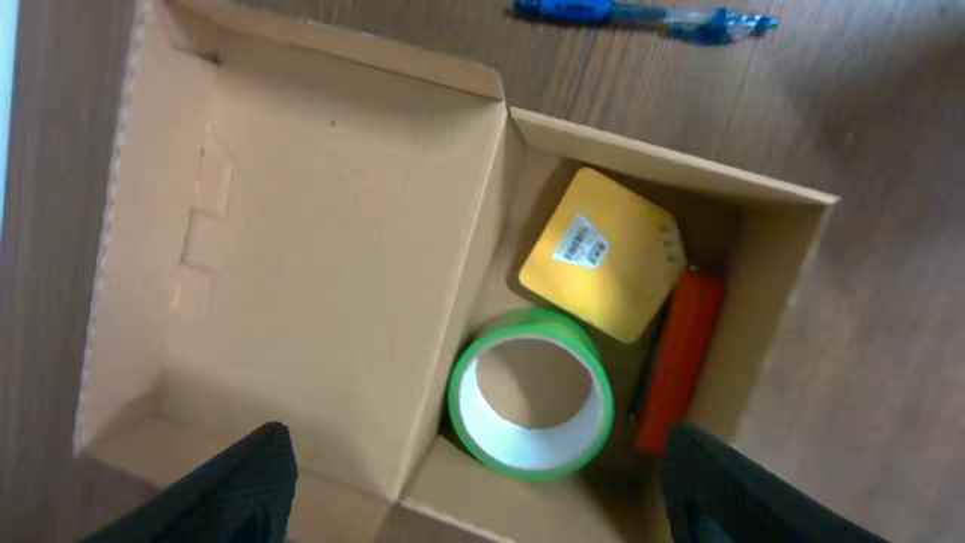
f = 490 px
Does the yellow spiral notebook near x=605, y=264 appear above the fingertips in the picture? Yes.
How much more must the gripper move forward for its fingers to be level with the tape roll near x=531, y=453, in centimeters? I'd say 14.1 centimeters.
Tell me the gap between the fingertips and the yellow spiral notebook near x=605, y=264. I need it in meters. About 0.205 meters straight-line.
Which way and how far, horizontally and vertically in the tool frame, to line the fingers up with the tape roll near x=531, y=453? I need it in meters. Move the gripper 0.029 meters right and 0.150 meters down.
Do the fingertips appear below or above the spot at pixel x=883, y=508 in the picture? In the picture, the fingertips are above the spot at pixel x=883, y=508.
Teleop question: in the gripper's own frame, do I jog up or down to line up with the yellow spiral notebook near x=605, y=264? Go down.
